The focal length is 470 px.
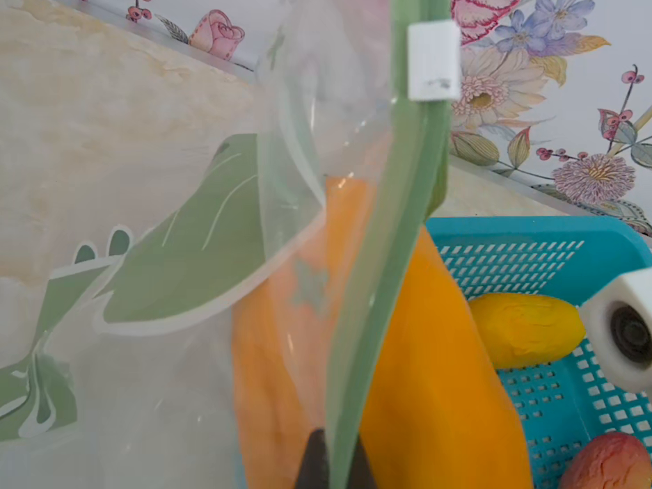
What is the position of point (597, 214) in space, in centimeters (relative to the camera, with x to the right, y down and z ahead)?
(34.3, -3.7, 58.2)

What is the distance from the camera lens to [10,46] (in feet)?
1.292

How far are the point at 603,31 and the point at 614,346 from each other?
33.0 cm

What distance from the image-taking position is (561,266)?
409 mm

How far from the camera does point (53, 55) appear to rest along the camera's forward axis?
403 mm

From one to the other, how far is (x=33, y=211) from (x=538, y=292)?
0.425m

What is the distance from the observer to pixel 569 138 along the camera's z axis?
0.493 meters

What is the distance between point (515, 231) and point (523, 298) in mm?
68

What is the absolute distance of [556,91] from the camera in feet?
1.469

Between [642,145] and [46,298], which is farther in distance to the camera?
[642,145]

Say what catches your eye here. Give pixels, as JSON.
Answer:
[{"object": "zip-top bag", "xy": [326, 4]}]

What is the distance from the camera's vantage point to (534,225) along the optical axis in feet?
1.181

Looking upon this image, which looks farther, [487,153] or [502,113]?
[487,153]

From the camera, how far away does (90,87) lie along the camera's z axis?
0.402m

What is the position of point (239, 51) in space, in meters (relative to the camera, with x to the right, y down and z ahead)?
(-0.090, -0.192, 0.478)

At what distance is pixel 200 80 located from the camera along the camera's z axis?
0.443m

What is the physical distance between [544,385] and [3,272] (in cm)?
42.8

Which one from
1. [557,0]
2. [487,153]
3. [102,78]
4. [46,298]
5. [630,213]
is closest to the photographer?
[46,298]
